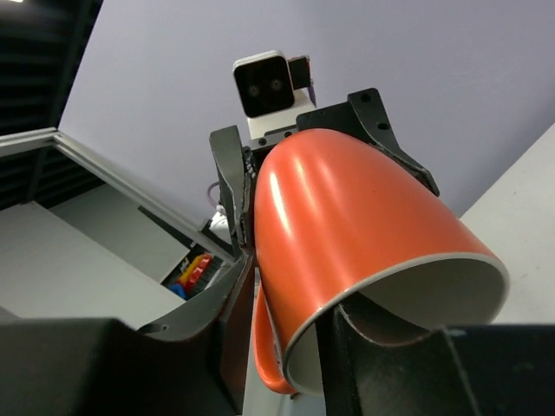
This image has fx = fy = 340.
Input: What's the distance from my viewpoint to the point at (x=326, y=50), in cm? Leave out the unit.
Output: 70
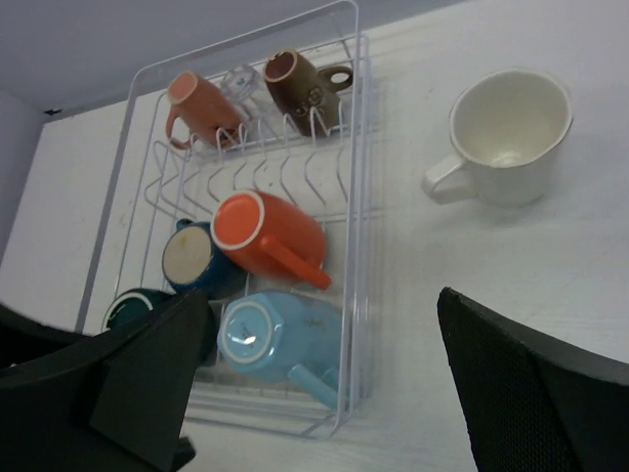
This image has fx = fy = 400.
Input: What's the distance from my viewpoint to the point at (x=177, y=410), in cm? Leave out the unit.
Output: 12
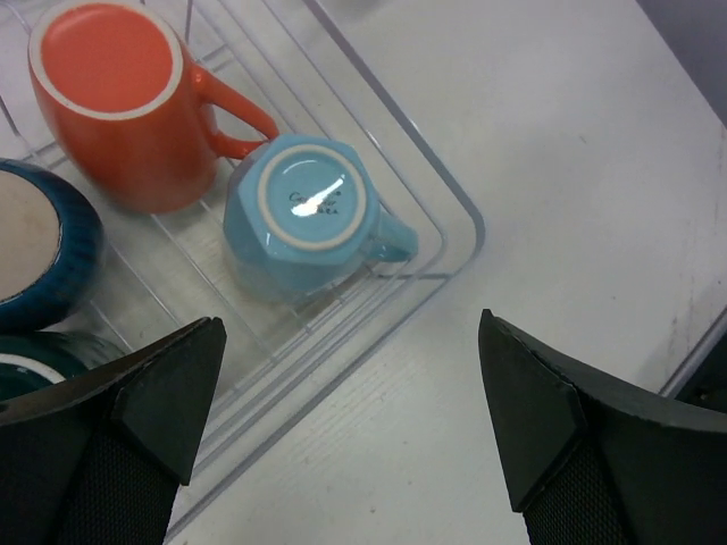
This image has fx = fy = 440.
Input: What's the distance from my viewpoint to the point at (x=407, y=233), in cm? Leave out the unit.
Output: 25
